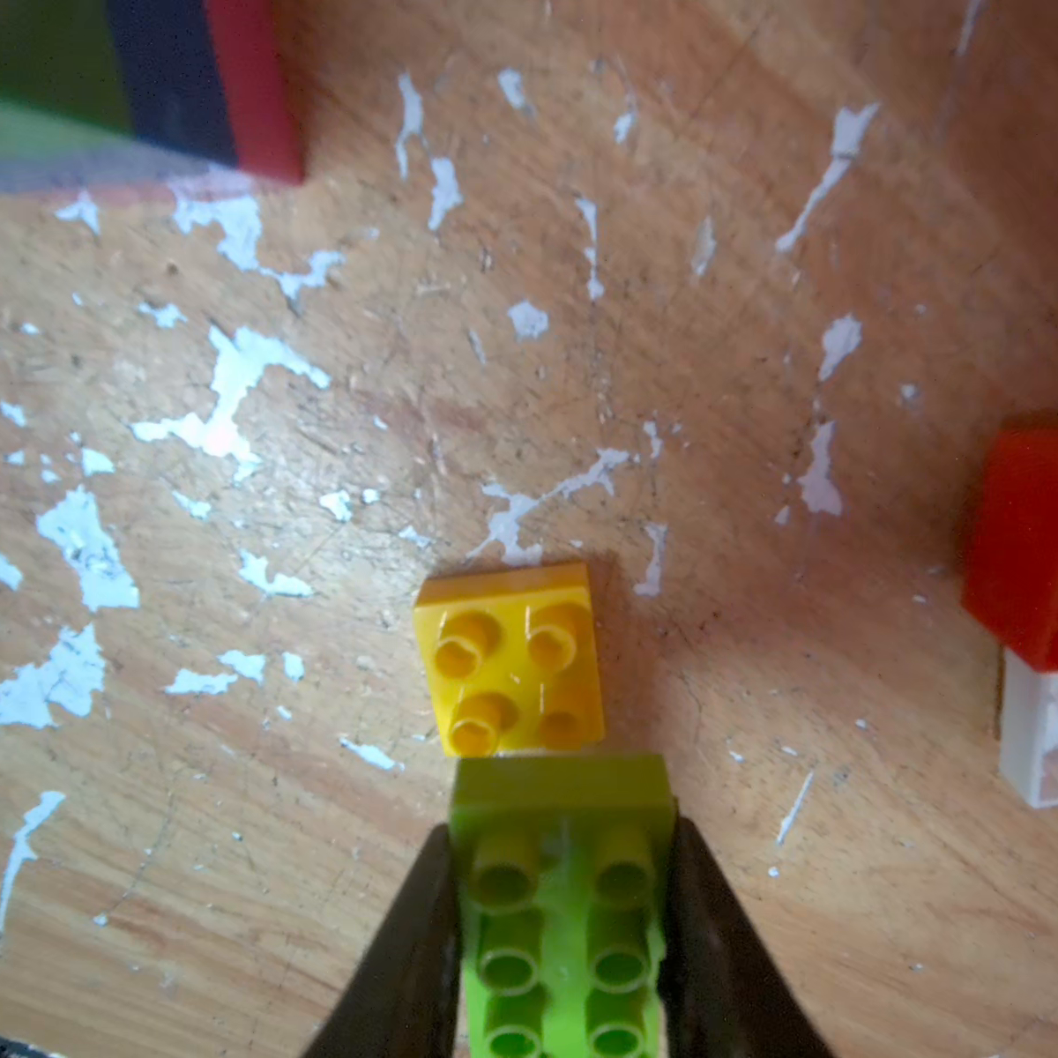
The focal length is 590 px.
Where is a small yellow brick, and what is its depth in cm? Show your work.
Position in the image: (515, 659)
Edge pixels: (426, 673), (597, 653)
Apparent size = sqrt((597 - 426)**2 + (673 - 653)**2) = 172 px
Physical size ~ 3.0 cm
Distance from the camera = focal length * physical size / apparent size = 590 * 3.0 / 172 = 10.3 cm
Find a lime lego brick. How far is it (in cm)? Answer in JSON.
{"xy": [565, 906], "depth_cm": 8.7}
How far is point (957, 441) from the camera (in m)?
0.10
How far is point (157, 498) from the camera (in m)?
0.11
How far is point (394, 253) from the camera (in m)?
0.09
